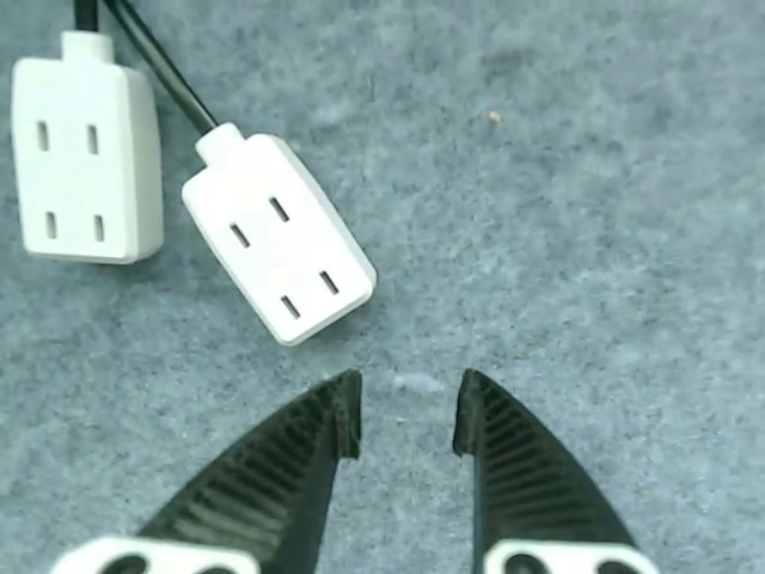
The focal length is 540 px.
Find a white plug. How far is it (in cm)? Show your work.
Pixel: (264, 215)
Opposite edges: (209, 133), (334, 320)
Span in the image = sqrt((334 - 209)**2 + (320 - 133)**2) = 225 px
True span ~ 5.6 cm
Depth = focal length * true span / span in the image = 540 * 5.6 / 225 = 13.4 cm
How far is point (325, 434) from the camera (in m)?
0.106
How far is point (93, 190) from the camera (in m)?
0.134
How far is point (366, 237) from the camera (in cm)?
15.2
